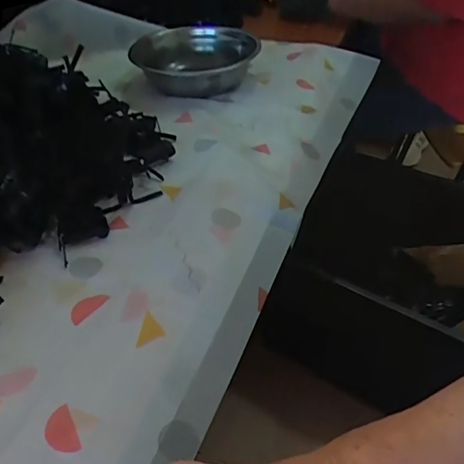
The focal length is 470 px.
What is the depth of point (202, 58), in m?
0.746
